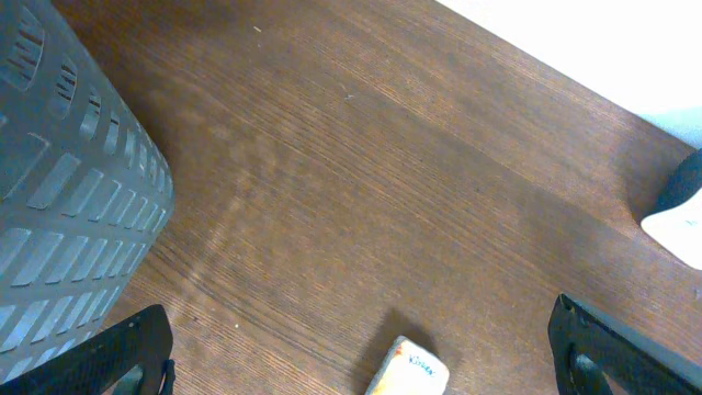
**distance from fingertips to the grey slatted basket at pixel (x=86, y=184)?**
roughly 16.4 centimetres

